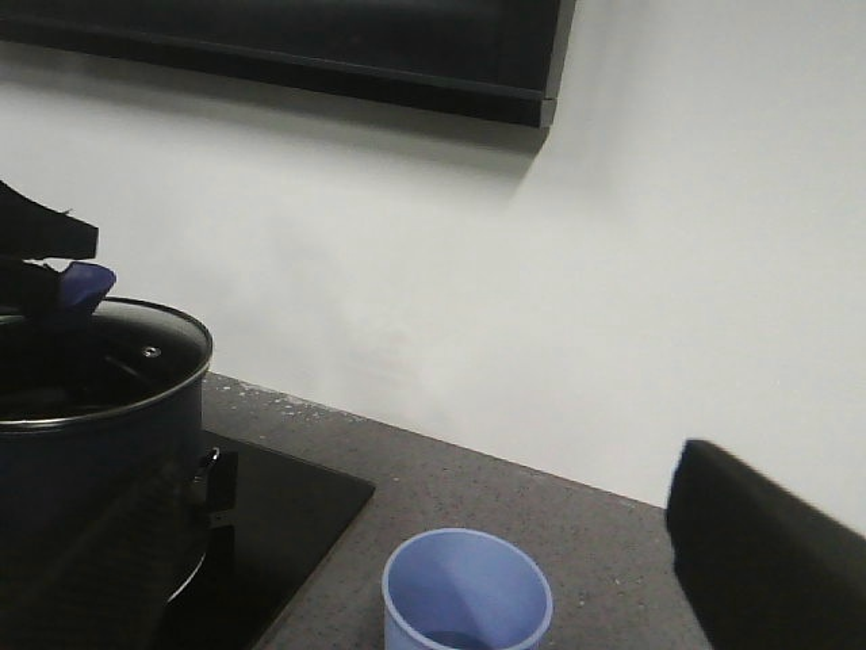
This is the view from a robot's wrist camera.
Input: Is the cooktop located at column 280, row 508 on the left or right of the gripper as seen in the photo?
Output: left
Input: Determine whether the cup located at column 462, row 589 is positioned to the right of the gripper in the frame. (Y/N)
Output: Y
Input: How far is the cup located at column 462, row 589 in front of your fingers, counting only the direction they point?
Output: 7.7 in
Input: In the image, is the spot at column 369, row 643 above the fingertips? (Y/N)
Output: N
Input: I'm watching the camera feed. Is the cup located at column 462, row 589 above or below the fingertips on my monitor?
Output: below
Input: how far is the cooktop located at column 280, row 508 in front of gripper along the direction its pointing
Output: 12.9 in
